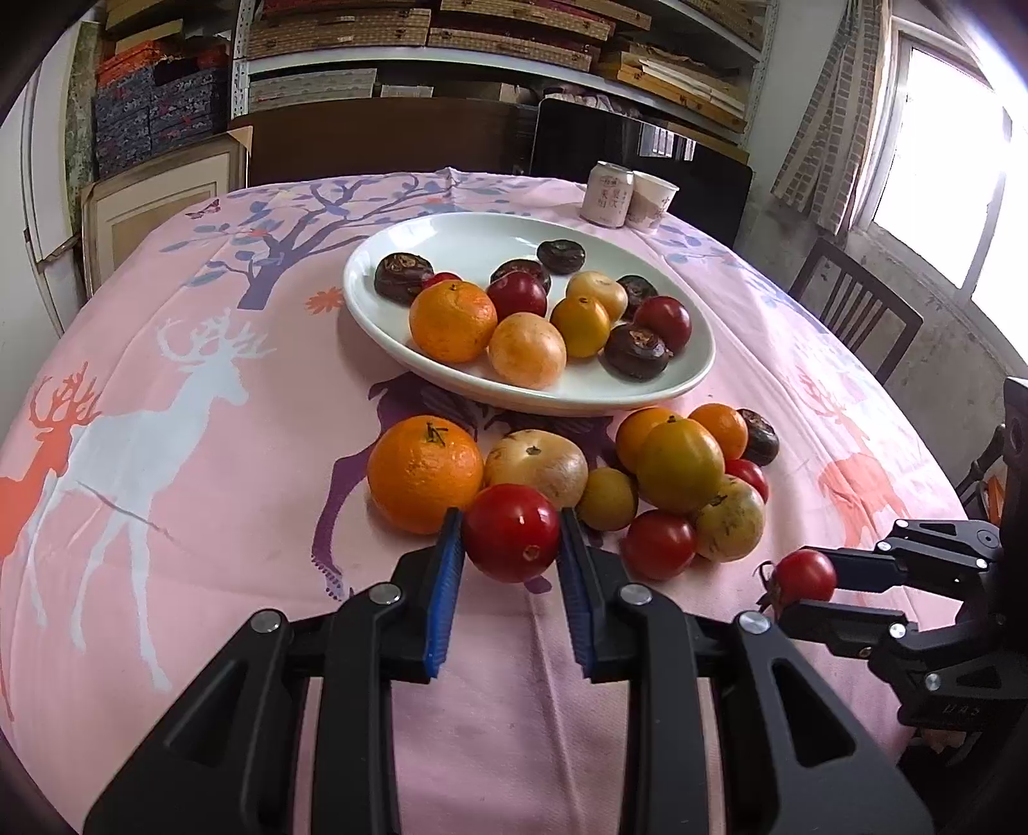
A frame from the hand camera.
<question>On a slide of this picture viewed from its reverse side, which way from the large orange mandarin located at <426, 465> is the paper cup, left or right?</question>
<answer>left</answer>
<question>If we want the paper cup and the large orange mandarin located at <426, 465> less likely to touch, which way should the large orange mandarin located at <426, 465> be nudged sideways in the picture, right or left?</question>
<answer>left</answer>
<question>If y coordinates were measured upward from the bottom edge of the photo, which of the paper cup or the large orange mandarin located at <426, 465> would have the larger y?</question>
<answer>the paper cup</answer>
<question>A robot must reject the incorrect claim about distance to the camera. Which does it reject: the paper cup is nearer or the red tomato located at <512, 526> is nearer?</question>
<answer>the paper cup is nearer</answer>
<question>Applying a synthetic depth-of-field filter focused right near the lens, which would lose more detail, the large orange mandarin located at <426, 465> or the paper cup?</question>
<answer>the paper cup</answer>
